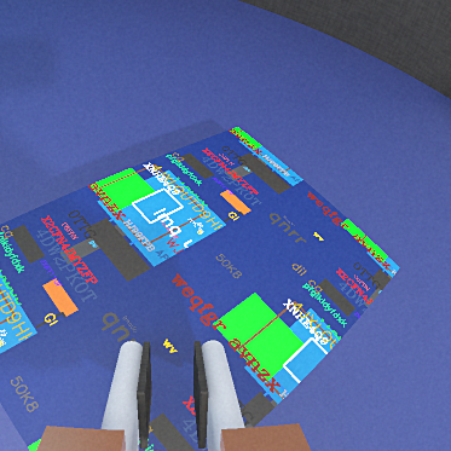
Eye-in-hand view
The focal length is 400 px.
Measured against the claw, the spot at pixel (382, 224) lies right.
Aiming the end effector at the book requires, in the camera image, a move up.
To line the gripper up with the spot at pixel (382, 224) in its own frame, it must move 2.9 centimeters up.
In the gripper's forward direction, the gap from the tips to the book measures 4.3 centimeters.
